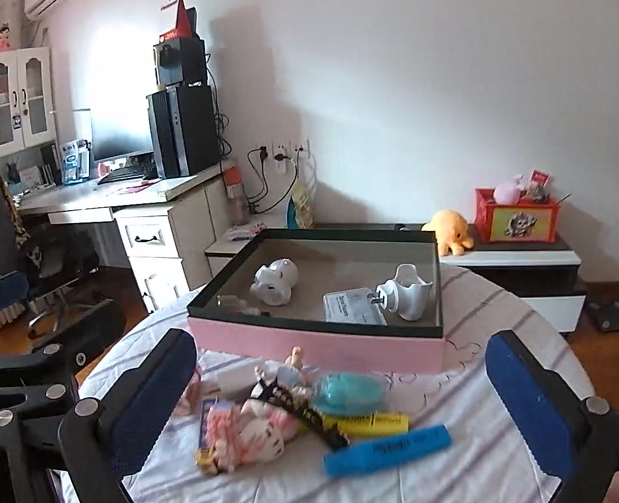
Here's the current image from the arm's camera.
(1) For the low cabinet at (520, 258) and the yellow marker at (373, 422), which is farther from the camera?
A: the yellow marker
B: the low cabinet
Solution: B
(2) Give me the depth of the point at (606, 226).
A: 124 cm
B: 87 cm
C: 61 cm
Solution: A
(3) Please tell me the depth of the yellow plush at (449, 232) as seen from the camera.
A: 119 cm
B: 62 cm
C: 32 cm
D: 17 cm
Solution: A
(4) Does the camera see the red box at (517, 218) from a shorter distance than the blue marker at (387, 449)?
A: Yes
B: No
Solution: B
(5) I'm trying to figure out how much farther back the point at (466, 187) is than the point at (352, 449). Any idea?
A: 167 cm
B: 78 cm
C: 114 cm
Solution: C
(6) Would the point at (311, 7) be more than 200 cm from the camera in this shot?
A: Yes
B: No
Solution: B
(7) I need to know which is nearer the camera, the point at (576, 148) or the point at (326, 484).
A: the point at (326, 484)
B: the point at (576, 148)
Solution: A
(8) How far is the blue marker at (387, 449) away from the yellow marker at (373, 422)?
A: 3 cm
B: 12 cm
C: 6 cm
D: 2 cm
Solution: A
